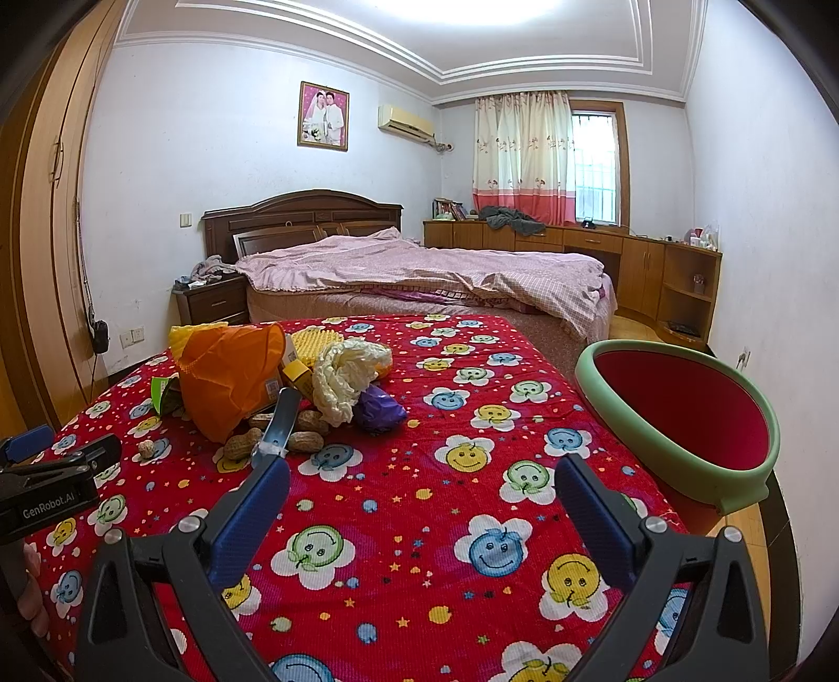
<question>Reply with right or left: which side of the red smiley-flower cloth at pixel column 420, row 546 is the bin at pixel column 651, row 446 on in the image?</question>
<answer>Right</answer>
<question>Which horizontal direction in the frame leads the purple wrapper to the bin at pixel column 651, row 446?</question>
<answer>Right</answer>
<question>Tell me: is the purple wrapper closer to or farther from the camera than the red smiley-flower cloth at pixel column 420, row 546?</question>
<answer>Farther</answer>
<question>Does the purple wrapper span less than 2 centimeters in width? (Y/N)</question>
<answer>N</answer>
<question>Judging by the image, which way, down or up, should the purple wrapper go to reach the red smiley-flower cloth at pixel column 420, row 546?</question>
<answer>Down</answer>
